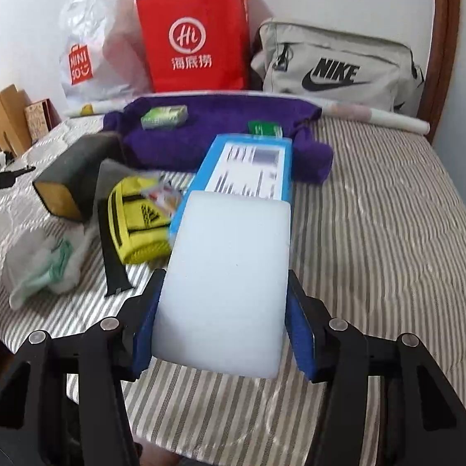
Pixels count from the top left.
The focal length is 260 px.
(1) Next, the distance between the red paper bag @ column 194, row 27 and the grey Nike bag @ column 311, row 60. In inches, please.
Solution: Approximately 9.9 inches
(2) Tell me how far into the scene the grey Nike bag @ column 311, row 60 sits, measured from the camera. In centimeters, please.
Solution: Approximately 40.9 centimeters
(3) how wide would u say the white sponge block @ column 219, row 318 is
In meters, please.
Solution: Approximately 0.051 meters
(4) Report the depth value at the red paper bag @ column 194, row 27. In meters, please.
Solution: Approximately 0.431 meters
